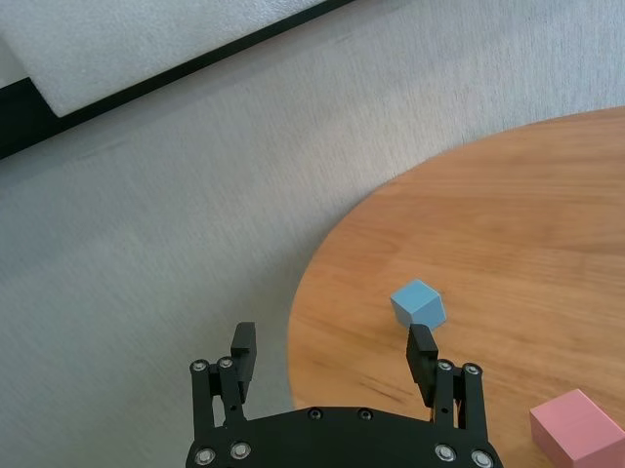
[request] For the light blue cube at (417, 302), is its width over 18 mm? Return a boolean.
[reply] true
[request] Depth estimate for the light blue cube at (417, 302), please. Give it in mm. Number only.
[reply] 307
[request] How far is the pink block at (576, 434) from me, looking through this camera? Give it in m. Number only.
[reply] 0.193
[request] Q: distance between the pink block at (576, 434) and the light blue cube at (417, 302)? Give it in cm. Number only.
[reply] 13.3
